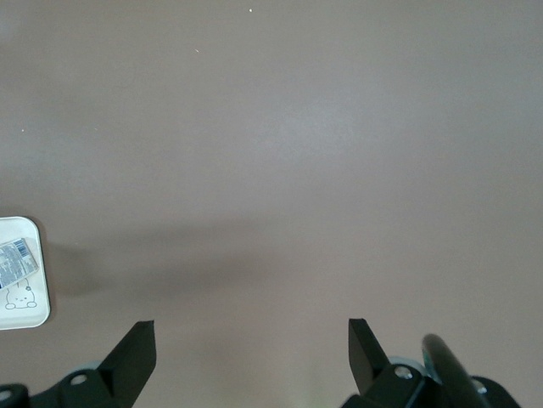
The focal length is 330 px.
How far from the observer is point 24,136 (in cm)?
61.4

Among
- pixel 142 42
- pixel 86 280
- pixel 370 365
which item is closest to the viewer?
pixel 370 365

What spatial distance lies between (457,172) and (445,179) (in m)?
0.03

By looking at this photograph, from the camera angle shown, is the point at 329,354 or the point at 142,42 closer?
the point at 142,42

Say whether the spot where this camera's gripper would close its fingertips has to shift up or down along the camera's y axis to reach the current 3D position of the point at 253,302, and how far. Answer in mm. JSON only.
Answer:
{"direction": "down", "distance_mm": 134}

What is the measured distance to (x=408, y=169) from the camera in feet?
2.08

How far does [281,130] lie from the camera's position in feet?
2.04

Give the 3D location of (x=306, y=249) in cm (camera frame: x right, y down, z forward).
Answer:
(6.6, 8.7, 64.9)

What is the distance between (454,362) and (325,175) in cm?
53.0

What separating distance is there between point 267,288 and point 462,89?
1.765 ft

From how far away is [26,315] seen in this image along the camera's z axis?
25.48 inches

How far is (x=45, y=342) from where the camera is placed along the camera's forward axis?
660mm

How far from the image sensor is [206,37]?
0.60 m

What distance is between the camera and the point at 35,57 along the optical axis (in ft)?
1.96

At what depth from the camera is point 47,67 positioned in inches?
23.65

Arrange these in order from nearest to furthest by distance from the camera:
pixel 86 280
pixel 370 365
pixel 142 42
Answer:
pixel 370 365 < pixel 142 42 < pixel 86 280

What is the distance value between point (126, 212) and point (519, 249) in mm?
787

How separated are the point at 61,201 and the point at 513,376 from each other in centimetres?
99.2

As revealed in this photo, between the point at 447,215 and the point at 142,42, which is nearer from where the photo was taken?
the point at 142,42

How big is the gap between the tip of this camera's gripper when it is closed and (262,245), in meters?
0.48

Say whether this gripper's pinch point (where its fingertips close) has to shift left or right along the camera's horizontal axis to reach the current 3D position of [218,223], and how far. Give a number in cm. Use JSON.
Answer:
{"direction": "left", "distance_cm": 9.6}

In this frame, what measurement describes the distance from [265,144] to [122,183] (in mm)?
284

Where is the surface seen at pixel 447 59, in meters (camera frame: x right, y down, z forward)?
(0.329, -0.274, 0.614)

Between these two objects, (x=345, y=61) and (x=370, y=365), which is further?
(x=345, y=61)

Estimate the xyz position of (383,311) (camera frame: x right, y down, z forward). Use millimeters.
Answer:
(225, 216, 667)

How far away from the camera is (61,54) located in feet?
1.96

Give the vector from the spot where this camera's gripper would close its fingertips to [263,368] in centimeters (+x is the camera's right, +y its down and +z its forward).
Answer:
(-1.0, 27.7, 51.2)
